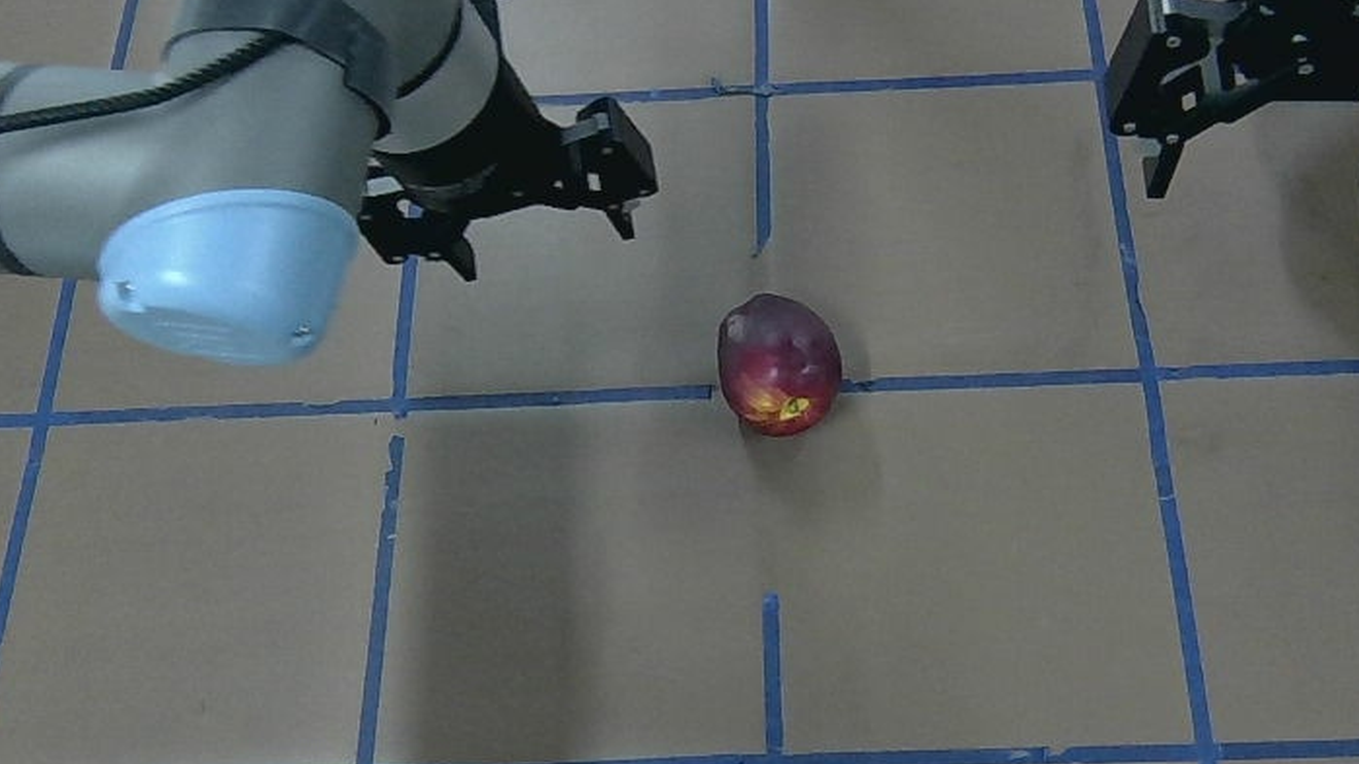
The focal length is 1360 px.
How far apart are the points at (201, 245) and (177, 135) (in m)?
0.04
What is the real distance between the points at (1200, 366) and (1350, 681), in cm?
21.2
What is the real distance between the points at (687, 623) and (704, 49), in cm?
43.1
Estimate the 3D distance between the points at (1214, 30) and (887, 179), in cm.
45.0
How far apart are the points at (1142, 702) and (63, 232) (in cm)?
61.6
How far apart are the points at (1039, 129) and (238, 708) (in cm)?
64.9
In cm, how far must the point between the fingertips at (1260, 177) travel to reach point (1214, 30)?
10.3
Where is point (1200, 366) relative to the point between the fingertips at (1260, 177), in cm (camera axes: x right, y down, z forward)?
7.4, 7.1, 29.2
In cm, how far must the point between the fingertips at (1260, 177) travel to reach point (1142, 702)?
34.2
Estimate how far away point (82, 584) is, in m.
0.86
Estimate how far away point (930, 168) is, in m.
0.95
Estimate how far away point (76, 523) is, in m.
0.87
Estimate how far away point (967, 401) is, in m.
0.87
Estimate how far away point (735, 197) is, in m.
0.95
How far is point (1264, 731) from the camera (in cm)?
77.7
